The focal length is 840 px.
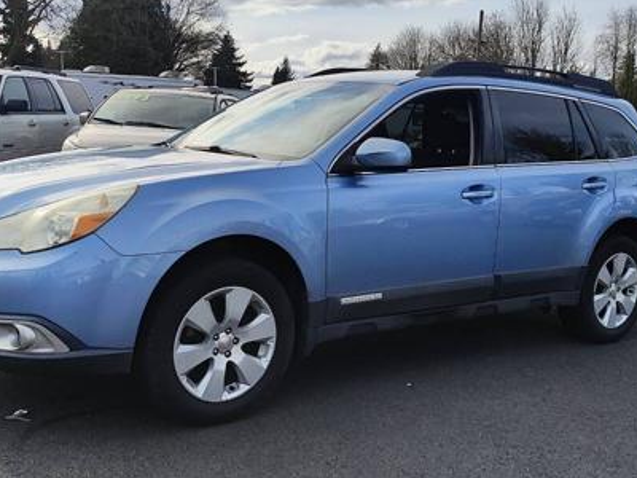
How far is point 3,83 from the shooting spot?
39.5 feet

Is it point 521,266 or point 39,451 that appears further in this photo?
point 521,266

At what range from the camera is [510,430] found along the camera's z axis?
4166 millimetres

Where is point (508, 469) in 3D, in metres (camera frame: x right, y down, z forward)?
(0.84, 1.01, 3.71)

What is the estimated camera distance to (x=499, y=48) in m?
57.7

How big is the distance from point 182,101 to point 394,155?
7.47 meters

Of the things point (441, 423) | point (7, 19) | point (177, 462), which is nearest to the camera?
point (177, 462)

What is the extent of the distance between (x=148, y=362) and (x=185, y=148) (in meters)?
1.66

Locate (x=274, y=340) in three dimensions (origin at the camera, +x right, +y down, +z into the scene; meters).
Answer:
(-0.21, 0.49, 4.09)

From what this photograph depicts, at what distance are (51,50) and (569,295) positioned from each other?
68865mm

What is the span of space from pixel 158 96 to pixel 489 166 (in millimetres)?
7371

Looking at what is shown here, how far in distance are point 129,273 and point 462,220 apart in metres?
2.00

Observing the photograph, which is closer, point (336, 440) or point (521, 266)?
point (336, 440)

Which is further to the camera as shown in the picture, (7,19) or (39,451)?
(7,19)

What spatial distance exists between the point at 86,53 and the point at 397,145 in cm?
6352

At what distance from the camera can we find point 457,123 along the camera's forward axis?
4963 millimetres

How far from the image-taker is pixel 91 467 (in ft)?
11.5

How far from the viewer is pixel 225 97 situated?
11.8 metres

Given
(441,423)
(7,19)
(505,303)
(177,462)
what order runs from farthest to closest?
1. (7,19)
2. (505,303)
3. (441,423)
4. (177,462)

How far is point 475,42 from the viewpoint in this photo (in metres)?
60.1

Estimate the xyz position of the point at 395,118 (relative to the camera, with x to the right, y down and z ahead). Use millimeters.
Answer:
(426, -664, 4635)

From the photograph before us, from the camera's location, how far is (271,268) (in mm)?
4157

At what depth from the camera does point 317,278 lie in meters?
4.21
